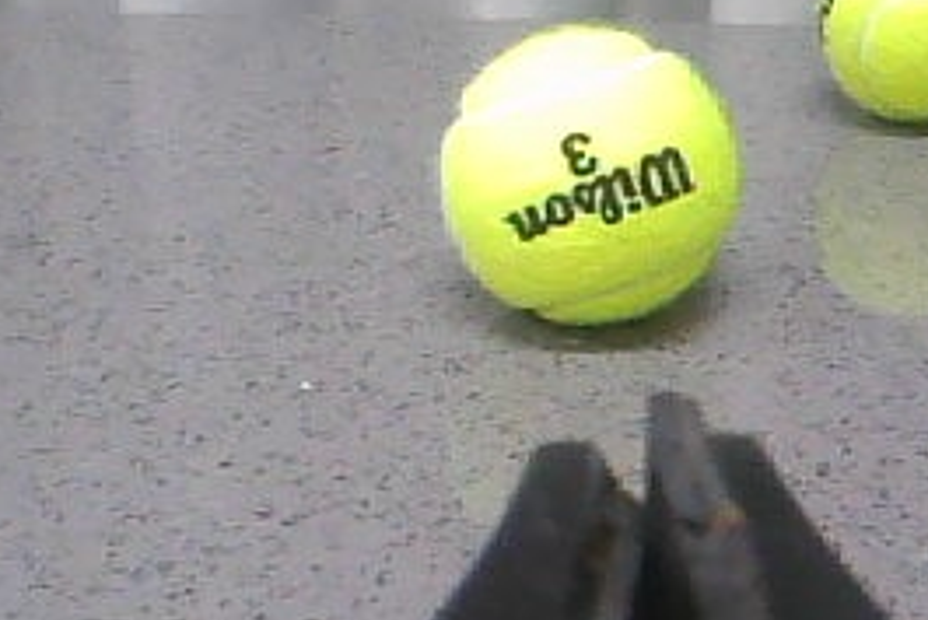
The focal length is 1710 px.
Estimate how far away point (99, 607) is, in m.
0.288
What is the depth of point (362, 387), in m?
0.366
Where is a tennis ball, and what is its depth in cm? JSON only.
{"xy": [590, 169], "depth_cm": 36.5}
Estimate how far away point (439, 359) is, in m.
0.379
